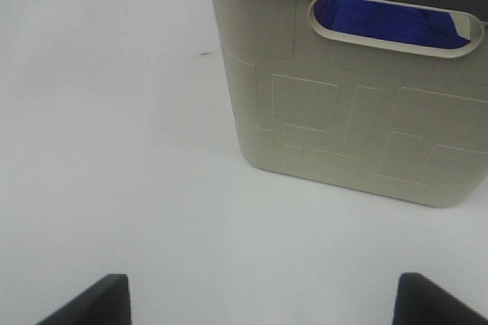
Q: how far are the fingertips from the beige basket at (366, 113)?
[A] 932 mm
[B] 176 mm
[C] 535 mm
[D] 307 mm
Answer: B
